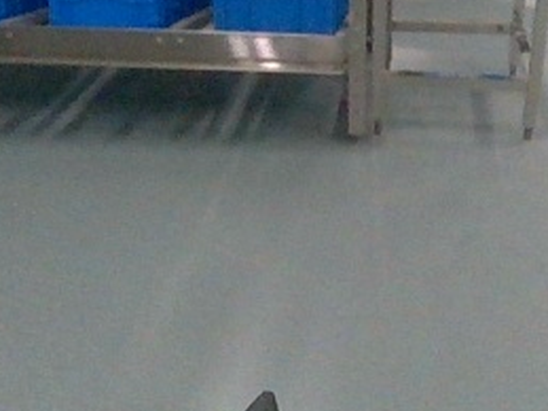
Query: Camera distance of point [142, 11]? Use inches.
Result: Looks like 96.6 in.
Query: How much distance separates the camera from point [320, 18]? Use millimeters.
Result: About 2344 mm from the camera.
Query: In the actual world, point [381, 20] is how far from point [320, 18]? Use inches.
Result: Best guess: 9.4 in.
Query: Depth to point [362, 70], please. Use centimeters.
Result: Roughly 250.4 cm from the viewpoint.
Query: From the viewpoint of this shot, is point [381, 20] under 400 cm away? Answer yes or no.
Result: Yes.
